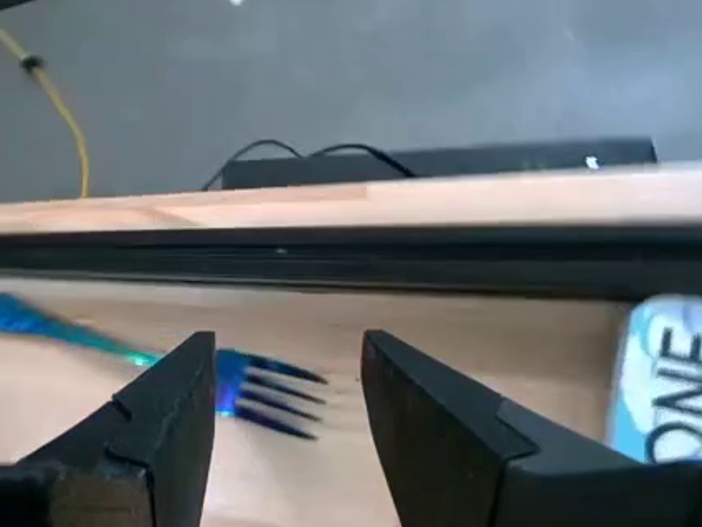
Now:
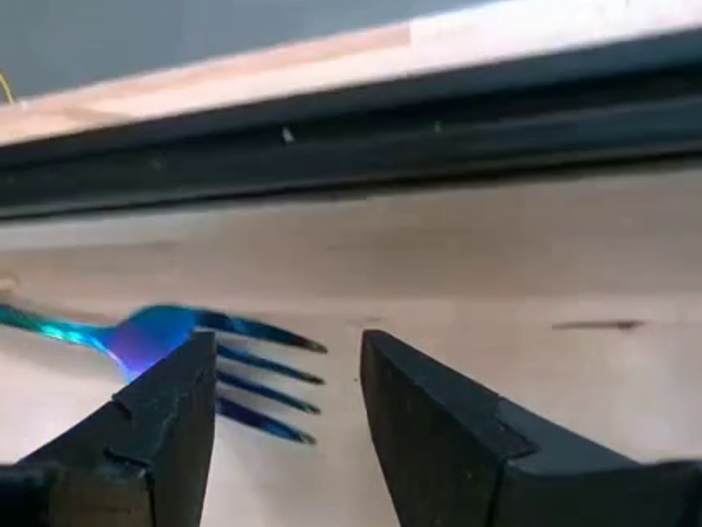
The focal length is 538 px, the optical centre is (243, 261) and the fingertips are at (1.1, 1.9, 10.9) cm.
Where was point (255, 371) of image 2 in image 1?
[272, 392]
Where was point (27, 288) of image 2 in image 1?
[118, 328]
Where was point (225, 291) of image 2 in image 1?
[253, 341]
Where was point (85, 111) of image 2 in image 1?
[158, 213]
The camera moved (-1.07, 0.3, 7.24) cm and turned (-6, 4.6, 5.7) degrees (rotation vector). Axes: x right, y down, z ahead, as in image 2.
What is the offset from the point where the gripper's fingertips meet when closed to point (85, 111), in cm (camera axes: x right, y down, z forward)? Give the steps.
In image 1: (158, 213)
Lens distortion: small
Without the rotation = (158, 213) rotated by (6, -4.6, -5.7) degrees = (104, 165)
Parallax in y = 165 − 111 = 54 px
Pixels from centre = 165 − 261 = -96 px
Depth = (focal length × move down − pixels from centre × move ahead) / parallax = (538 × 0.3 − (-96) × 7.24) / 54 = (161.4 − (-695.04)) / 54 = 856.44 / 54 = 15.9 cm
Right of the camera = (x − centre x) × depth / focal length = (85 − 243) × 15.9 / 538 = -4.7 cm
Down from the camera = (y − centre y) × depth / focal length = (111 − 261) × 15.9 / 538 = -4.4 cm
Offset = (right, down, depth) − fingertips = (-4.7, -4.4, 15.9) − (1.1, 1.9, 10.9) = (-5.8, -6.3, 5.0) cm
If I closed now, would that point be between the fingertips? no
